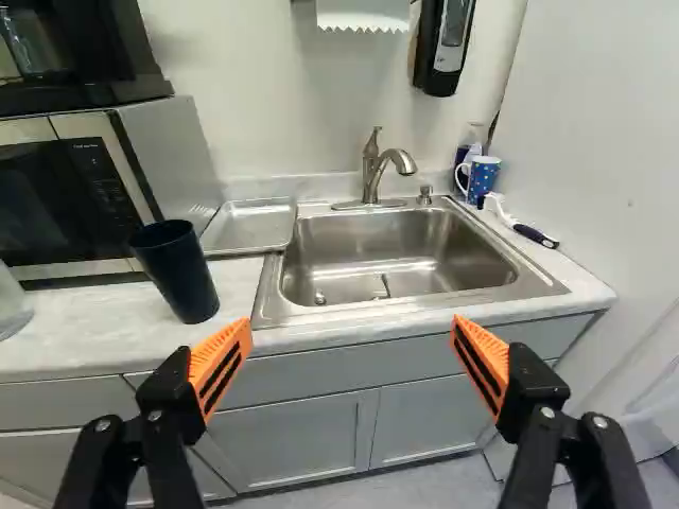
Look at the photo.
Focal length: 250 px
So how far away from us is pixel 588,183 in this picture? Maybe 53.6 centimetres.
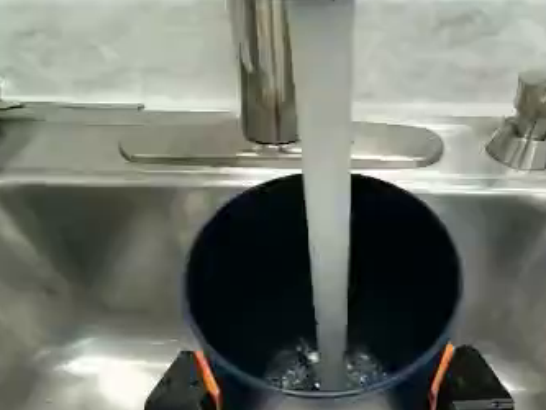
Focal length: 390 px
So how far away from us is pixel 325,230 in this picture? Maybe 10.1 centimetres.
